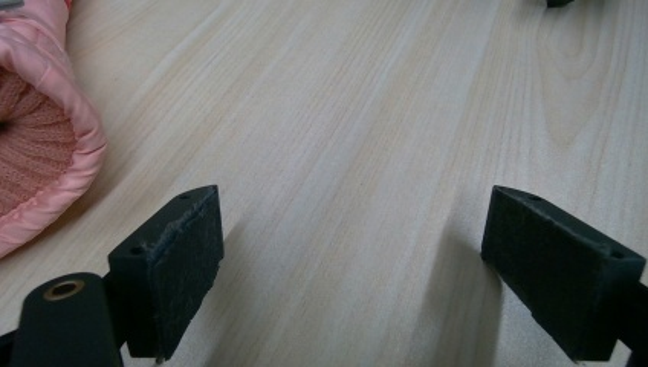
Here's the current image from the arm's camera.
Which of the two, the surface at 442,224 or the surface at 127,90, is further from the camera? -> the surface at 127,90
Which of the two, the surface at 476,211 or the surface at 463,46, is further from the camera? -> the surface at 463,46
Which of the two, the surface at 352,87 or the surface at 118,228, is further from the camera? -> the surface at 352,87
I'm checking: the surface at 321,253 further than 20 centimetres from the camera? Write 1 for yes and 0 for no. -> 0
